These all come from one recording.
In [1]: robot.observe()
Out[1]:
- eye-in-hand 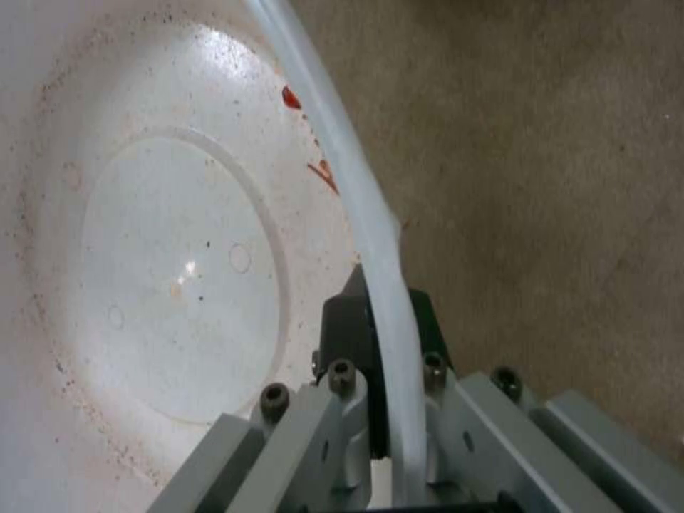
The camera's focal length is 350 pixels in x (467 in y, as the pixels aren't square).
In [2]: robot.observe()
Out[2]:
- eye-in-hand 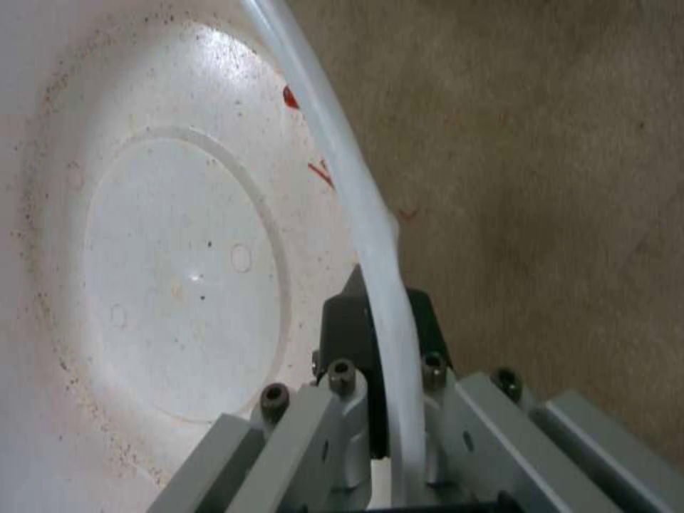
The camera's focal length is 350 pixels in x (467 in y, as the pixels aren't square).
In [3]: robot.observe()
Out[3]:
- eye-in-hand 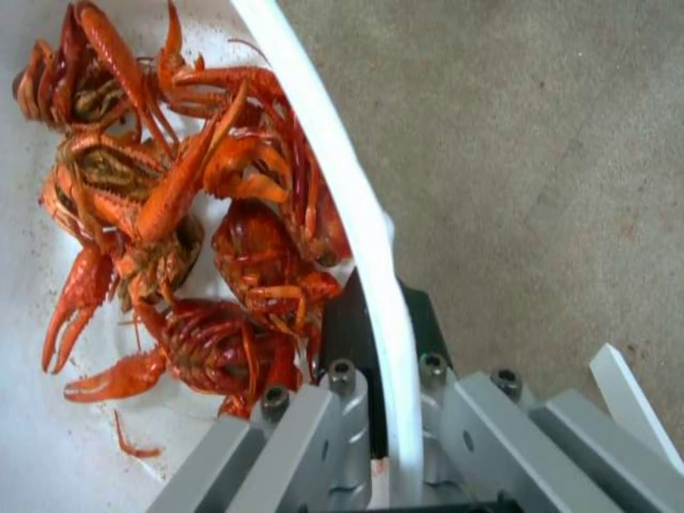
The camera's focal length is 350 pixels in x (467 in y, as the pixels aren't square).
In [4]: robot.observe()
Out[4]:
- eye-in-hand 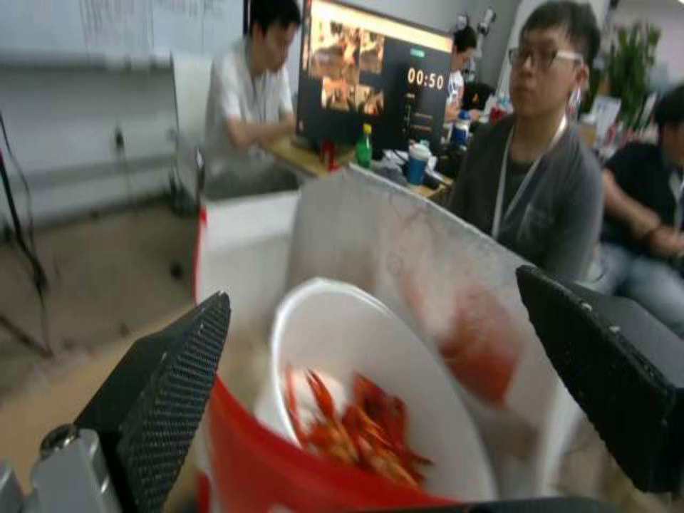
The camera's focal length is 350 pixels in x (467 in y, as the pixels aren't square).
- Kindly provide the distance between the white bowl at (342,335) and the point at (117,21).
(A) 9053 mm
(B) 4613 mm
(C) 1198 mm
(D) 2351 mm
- (D)
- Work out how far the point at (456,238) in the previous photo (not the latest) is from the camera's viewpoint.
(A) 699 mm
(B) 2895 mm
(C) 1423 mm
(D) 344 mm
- (A)
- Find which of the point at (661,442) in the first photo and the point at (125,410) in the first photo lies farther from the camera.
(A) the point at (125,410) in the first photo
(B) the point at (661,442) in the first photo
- (B)
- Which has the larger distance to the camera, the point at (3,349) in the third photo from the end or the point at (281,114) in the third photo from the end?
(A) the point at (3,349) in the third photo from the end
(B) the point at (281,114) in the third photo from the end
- (A)
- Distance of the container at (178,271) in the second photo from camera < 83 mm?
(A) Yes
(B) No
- (B)
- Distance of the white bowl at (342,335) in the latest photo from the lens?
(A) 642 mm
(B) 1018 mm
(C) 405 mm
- (C)
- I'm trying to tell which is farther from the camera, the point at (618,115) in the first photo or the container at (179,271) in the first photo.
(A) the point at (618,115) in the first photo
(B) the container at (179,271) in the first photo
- (A)
